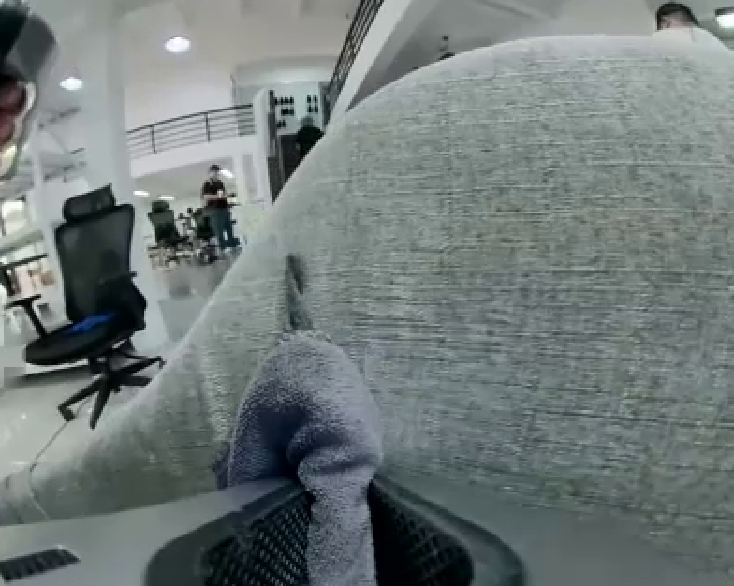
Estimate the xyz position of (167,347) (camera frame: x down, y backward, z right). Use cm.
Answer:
(39.0, -188.9, -155.9)

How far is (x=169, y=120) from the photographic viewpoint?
246.70 inches

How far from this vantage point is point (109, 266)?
1211mm

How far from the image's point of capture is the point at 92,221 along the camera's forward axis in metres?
1.19

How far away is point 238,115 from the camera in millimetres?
7218

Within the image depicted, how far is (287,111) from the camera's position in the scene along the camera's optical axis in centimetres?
868.4

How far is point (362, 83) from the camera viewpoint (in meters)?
3.80

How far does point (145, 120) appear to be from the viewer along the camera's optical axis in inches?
232.72

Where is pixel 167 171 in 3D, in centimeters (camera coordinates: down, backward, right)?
(-356.5, -666.7, -541.8)

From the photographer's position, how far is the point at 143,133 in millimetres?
6020
